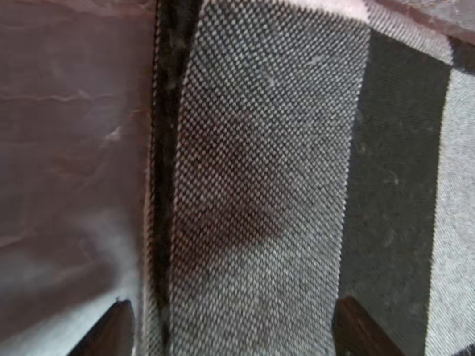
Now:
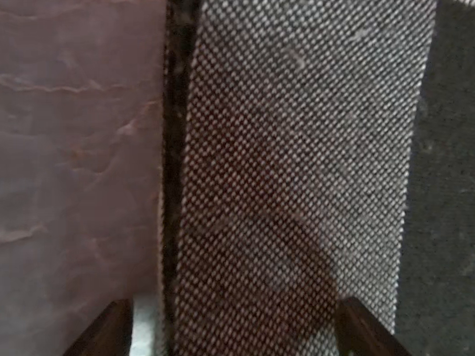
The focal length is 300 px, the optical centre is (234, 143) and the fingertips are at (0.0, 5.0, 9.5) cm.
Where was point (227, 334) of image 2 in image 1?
[212, 311]
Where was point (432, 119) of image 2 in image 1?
[365, 126]
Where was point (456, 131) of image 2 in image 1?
[381, 135]
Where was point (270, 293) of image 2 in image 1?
[244, 274]
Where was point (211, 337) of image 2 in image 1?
[200, 314]
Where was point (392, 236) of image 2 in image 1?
[336, 220]
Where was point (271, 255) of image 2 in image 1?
[246, 242]
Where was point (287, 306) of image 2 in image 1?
[258, 283]
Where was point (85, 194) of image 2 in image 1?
[74, 197]
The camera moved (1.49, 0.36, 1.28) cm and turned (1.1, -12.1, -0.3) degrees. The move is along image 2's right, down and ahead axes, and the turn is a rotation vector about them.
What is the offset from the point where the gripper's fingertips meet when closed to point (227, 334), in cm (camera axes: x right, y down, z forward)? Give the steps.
In image 1: (212, 311)
Lens distortion: small
Without the rotation = (212, 311) rotated by (-1.1, 12.1, 0.3) degrees = (275, 320)
Parallax in x = 275 - 227 = 48 px
Pixels from centre = 275 - 234 = 41 px
Depth = (focal length * move right - pixels from centre * move ahead) / parallax = (300 * 1.49 - 41 * 1.28) / 48 = (447 - 52.48) / 48 = 394.52 / 48 = 8.2 cm
Right of the camera ~ -0.2 cm
Down from the camera ~ 4.9 cm
Offset = (right, down, depth) - fingertips = (-0.2, 4.9, 8.2) - (0.0, 5.0, 9.5) = (-0.2, -0.1, -1.3) cm
Between the fingers? yes
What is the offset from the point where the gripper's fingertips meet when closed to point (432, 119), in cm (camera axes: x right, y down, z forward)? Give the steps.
In image 1: (365, 126)
Lens distortion: small
Without the rotation = (365, 126) rotated by (-1.1, 12.1, 0.3) degrees = (449, 131)
Parallax in x = 449 - 432 = 17 px
Pixels from centre = 449 - 234 = 215 px
Depth = (focal length * move right - pixels from centre * move ahead) / parallax = (300 * 1.49 - 215 * 1.28) / 17 = (447 - 275.2) / 17 = 171.8 / 17 = 10.1 cm
Right of the camera = (x - centre x) * depth / focal length = (432 - 234) * 10.1 / 300 = 6.7 cm
Down from the camera = (y - centre y) * depth / focal length = (119 - 143) * 10.1 / 300 = -0.8 cm
Offset = (right, down, depth) - fingertips = (6.7, -0.8, 10.1) - (0.0, 5.0, 9.5) = (6.7, -5.8, 0.6) cm
Between the fingers? no
